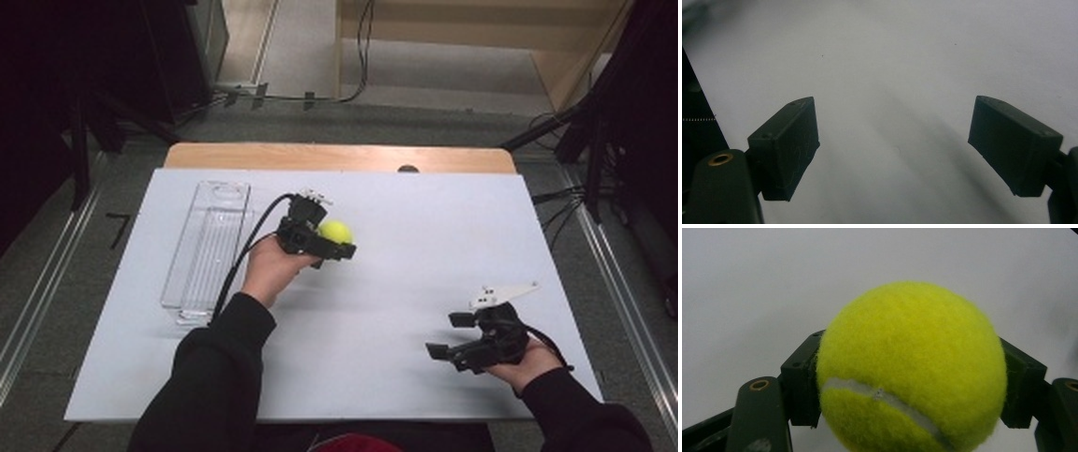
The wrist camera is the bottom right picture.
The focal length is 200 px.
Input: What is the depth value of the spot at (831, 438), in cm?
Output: Around 13.1 cm
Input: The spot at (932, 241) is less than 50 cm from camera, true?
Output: Yes
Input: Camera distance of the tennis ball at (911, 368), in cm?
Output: Around 5.0 cm
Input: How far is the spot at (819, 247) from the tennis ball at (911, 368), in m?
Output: Around 0.173 m
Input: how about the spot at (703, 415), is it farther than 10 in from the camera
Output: No
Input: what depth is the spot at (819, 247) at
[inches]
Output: Around 7.2 in
